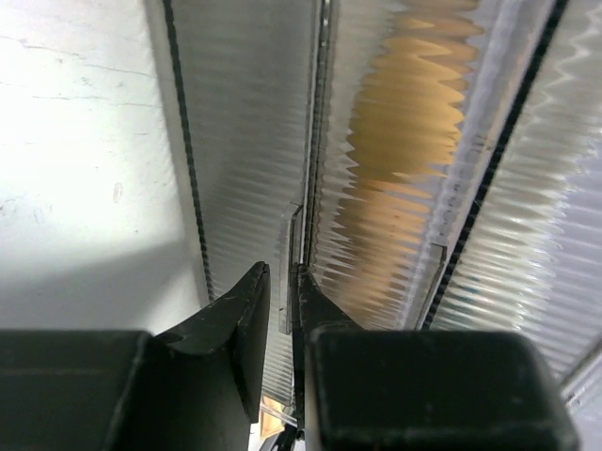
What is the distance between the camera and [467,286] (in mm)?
122

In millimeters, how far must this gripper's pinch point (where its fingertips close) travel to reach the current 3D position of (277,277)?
12

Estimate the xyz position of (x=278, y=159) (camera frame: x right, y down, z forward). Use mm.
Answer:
(-5, -24, 129)

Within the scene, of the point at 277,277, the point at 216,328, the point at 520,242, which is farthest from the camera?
the point at 277,277

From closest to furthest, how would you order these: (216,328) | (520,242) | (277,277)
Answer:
(216,328) < (520,242) < (277,277)

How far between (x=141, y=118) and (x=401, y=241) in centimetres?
9.7

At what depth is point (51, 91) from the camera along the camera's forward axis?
0.094 m

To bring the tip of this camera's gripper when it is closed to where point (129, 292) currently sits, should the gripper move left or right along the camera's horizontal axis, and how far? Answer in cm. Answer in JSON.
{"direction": "left", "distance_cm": 5.9}

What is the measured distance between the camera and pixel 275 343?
0.188 m

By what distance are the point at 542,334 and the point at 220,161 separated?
12.7 cm

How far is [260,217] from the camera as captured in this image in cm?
14.8

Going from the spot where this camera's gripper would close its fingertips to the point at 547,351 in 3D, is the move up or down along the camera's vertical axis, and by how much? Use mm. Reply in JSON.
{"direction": "down", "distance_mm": 24}

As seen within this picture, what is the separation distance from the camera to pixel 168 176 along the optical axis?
0.479 ft

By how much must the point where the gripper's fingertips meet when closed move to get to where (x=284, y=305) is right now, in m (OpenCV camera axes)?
(0.001, 0.018, 0.016)

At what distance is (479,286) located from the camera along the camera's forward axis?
4.71 inches

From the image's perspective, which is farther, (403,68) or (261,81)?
(261,81)

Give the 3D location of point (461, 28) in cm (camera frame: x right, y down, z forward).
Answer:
(4.0, -4.8, 8.7)

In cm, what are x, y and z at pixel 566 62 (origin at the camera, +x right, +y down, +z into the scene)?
(5.9, -3.6, 7.9)

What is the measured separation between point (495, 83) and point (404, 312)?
8.5 cm

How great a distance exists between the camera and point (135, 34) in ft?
0.368

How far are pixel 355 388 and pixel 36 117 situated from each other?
0.103 meters

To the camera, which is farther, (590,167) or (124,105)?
(124,105)

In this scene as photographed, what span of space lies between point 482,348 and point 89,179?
11.5 cm

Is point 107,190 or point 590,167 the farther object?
point 107,190

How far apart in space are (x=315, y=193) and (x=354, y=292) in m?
0.045

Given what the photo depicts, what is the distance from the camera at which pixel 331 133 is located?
0.379 ft

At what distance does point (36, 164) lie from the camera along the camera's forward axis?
9.5 cm
